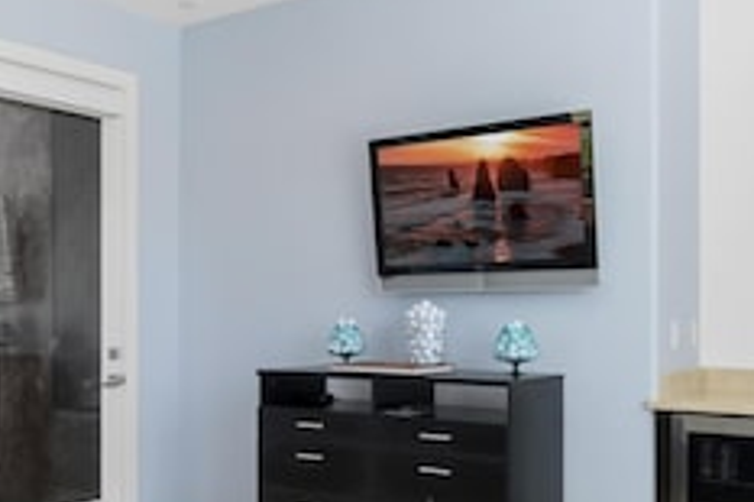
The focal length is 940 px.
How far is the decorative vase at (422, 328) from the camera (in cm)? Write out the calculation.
Opposite edges: (424, 298), (424, 367)
Real size: about 29.4 cm
Size in the image = 367 - 298 = 69 px
Distance from the camera = focal length * real size / size in the image = 940 * 29.4 / 69 = 400.5 cm
